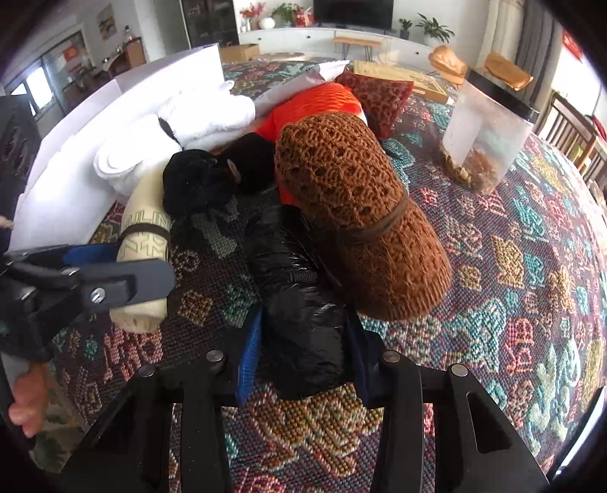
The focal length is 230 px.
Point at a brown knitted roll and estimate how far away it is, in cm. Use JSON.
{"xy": [338, 173], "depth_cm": 8.7}
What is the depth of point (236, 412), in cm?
11.1
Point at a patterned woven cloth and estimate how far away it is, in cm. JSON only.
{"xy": [498, 308], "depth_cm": 13.2}
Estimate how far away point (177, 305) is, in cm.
14.6
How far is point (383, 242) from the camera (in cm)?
9.3
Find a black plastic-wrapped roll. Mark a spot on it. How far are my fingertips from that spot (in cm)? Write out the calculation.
Where the fingertips would meet: at (302, 315), depth ≈ 12.9 cm
Black plastic-wrapped roll: at (304, 315), depth ≈ 10.4 cm
Forward = object depth − fingertip depth = 10.4 − 12.9 = -2.5 cm
Right of the fingertips ≈ 0.1 cm
Down from the fingertips ≈ -0.7 cm
Straight-line distance = √(forward² + right² + down²) = √((-2.5)² + 0.1² + (-0.7)²) = 2.6 cm
